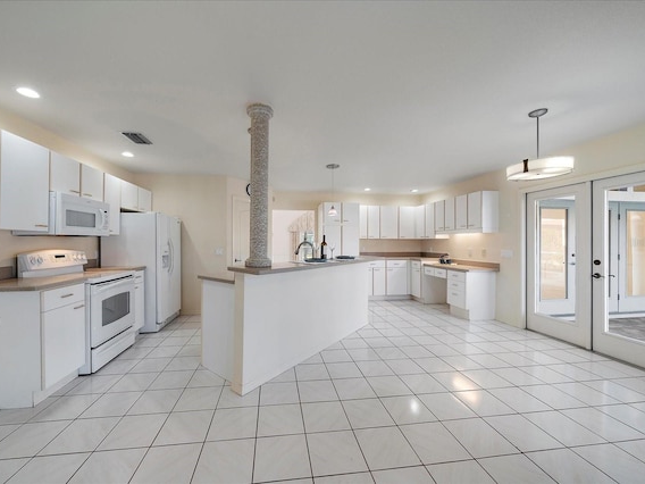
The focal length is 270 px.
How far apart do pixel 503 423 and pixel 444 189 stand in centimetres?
524

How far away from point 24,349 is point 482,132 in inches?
195

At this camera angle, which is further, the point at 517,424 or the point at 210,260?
the point at 210,260

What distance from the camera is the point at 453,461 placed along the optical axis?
1.74 metres

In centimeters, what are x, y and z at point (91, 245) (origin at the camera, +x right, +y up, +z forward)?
(-335, -6, 374)

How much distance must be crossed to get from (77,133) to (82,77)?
1389 mm

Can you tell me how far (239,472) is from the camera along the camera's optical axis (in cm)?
159

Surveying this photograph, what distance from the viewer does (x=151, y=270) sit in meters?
3.95

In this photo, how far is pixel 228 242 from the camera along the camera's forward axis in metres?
5.09

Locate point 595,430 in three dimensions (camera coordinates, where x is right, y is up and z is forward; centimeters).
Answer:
(199, -138, 208)

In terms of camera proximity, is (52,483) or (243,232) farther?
(243,232)

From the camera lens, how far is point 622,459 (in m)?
1.81

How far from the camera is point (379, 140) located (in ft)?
11.4

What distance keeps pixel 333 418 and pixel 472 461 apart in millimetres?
934

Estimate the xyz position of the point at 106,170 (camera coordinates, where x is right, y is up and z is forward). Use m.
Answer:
(-3.34, 1.09, 3.99)

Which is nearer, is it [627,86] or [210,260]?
[627,86]

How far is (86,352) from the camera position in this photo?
8.69 ft

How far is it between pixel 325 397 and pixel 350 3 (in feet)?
9.27

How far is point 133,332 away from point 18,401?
4.51 ft

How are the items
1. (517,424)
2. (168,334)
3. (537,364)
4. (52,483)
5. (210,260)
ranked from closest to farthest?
1. (52,483)
2. (517,424)
3. (537,364)
4. (168,334)
5. (210,260)

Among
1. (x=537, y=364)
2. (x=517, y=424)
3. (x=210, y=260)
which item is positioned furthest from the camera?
(x=210, y=260)

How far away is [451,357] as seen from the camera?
3319mm

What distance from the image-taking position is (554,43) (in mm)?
1812
